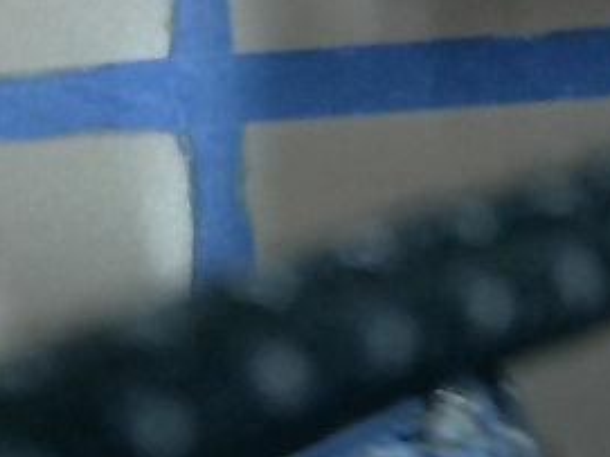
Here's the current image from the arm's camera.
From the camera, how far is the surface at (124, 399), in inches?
5.3 in.
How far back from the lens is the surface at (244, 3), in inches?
5.7 in.
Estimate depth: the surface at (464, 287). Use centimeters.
14.2 cm.
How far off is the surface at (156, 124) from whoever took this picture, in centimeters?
15.1 cm.
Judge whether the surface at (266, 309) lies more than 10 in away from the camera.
Nope.
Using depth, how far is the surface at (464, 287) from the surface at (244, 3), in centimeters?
5.0 cm.
